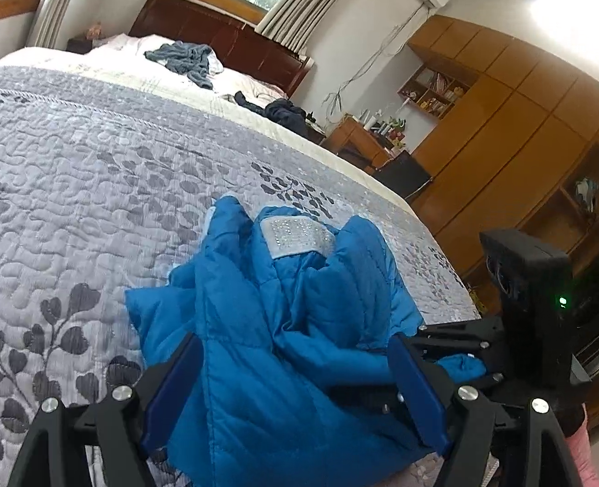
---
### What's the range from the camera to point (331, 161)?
80.2 centimetres

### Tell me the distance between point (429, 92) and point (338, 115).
109.6 centimetres

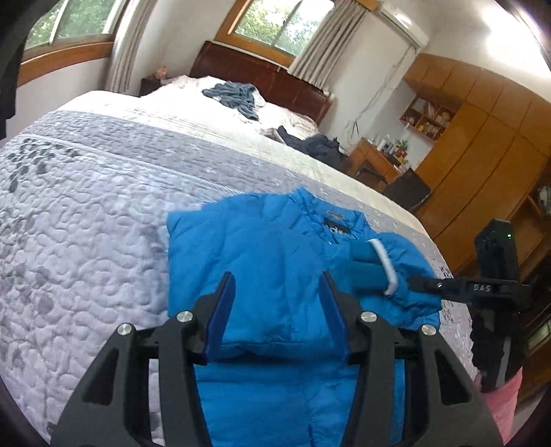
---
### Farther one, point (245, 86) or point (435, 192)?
point (245, 86)

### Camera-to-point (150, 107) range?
41.9 centimetres

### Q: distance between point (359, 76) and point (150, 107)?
277.2 centimetres

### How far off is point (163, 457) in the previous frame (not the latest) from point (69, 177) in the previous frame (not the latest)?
27.7 centimetres

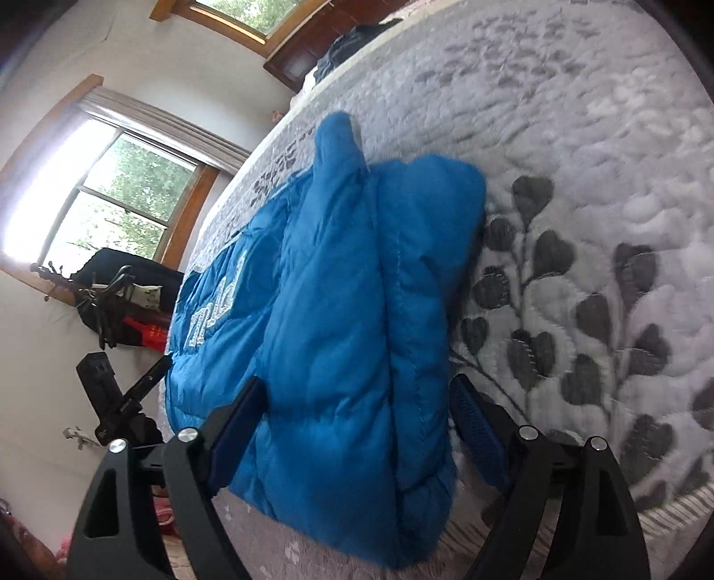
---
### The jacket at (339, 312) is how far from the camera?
9.2 centimetres

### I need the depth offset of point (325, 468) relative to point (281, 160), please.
-35.2 centimetres

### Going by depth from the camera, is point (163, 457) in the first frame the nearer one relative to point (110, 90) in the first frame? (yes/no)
yes

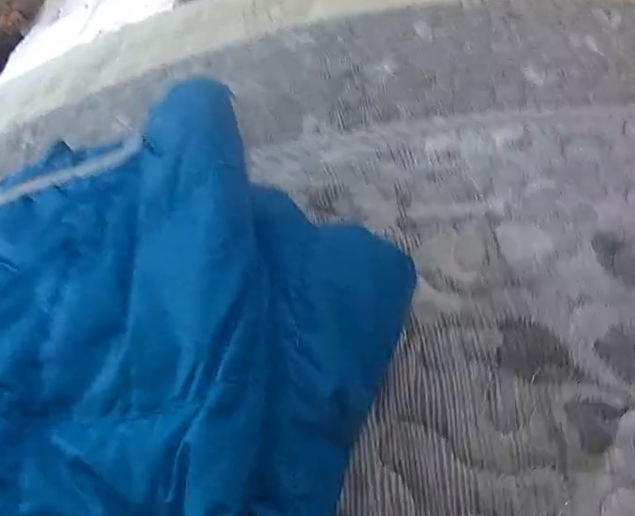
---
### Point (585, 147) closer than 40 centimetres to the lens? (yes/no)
yes

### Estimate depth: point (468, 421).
15.7 centimetres

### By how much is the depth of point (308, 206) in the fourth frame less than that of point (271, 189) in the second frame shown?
15.7 centimetres

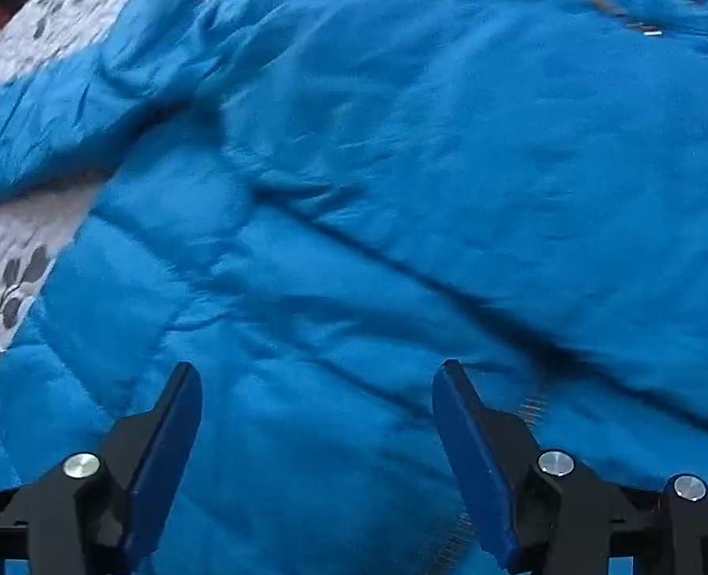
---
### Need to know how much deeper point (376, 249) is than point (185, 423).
5.8 centimetres

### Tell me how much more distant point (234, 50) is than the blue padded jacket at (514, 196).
6.0 centimetres

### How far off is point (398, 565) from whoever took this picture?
12.5 centimetres

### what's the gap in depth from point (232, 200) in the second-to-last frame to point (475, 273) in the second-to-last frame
3.8 centimetres

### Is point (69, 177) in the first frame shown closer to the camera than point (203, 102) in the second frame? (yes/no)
yes

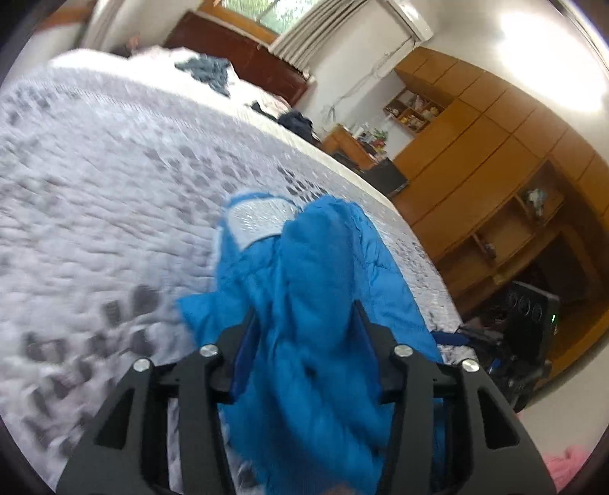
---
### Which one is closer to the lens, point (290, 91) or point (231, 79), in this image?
point (231, 79)

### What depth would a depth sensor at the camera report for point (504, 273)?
156.7 centimetres

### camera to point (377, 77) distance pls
241.1 centimetres

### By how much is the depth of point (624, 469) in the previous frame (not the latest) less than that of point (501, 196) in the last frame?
114.8 centimetres

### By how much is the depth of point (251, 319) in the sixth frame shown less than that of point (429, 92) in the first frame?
249.3 centimetres

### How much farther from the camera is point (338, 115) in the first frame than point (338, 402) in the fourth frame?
284.5 centimetres

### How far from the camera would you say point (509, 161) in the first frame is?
143.0 centimetres

